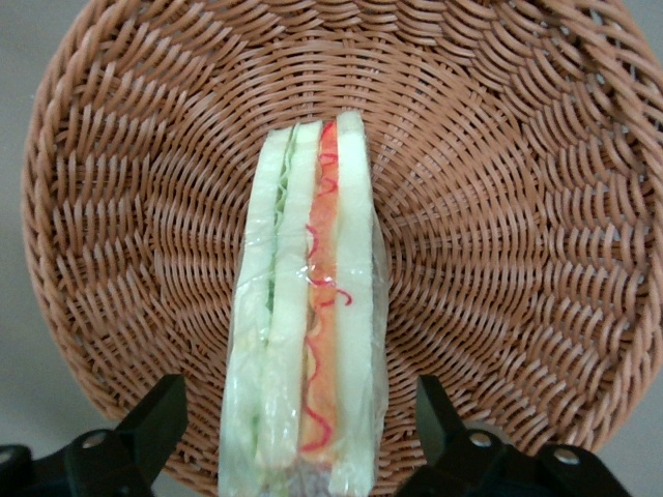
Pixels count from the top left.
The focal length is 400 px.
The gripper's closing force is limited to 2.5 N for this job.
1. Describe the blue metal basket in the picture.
The basket is not blue metal; it is a round, brown woven wicker basket.
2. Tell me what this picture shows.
A plastic-wrapped sandwich with white bread and red and green fillings sits in a round brown wicker basket on a grey surface, with two black gripper fingers at the bottom edge.
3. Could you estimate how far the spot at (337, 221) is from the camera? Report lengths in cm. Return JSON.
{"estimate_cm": 15.0}
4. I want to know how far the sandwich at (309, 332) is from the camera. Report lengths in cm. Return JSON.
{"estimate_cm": 13.2}
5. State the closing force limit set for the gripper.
The gripper's closing force limit is 2.5 N.
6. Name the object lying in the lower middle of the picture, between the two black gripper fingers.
It is a sandwich in clear plastic wrapping.
